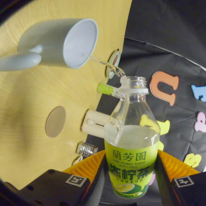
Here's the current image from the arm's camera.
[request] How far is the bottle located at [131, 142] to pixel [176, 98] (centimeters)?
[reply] approx 100.5 cm
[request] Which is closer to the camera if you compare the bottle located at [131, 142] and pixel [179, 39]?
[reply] The closer one is the bottle located at [131, 142].
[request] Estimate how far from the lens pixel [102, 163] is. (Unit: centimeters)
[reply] It's roughly 10.6 cm from the lens.
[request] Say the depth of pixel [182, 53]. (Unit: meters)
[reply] Looks like 0.858 m.
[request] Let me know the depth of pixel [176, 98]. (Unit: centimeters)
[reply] I'd estimate 85.6 cm.
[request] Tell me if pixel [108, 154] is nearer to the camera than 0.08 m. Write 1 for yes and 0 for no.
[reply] 0
